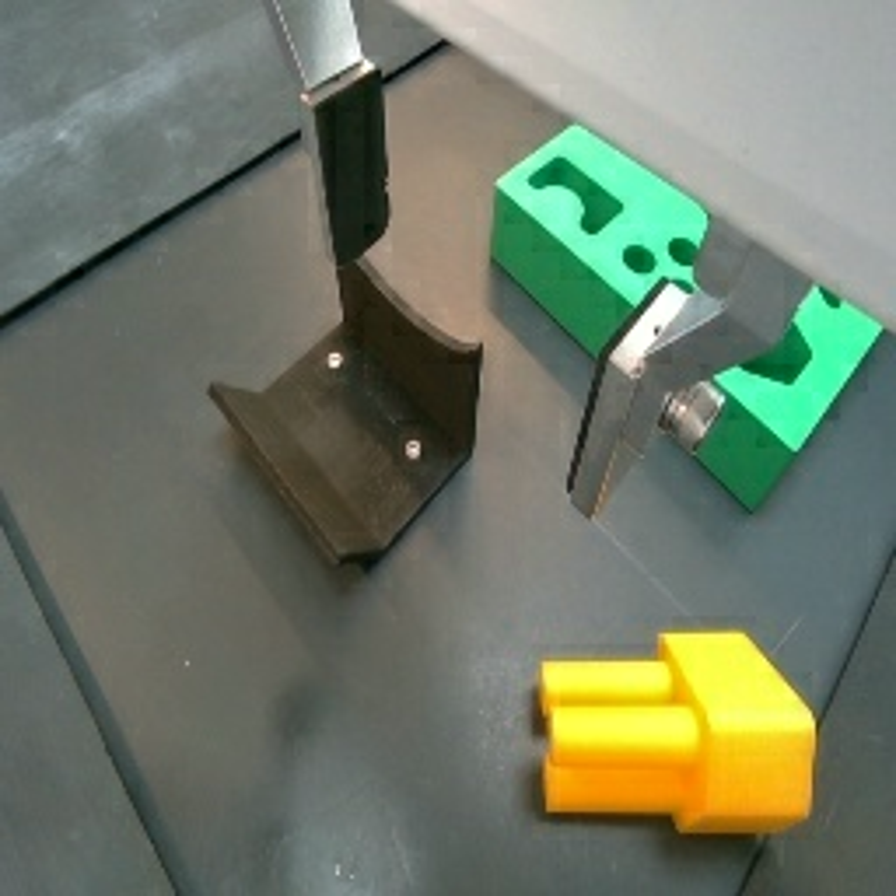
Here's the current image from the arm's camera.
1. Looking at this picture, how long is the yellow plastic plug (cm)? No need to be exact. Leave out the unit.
10
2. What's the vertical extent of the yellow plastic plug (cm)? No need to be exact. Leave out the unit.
7
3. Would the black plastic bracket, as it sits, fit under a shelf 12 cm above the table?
yep
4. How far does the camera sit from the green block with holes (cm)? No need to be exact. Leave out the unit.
41
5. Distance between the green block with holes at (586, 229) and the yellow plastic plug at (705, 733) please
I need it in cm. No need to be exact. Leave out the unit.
28
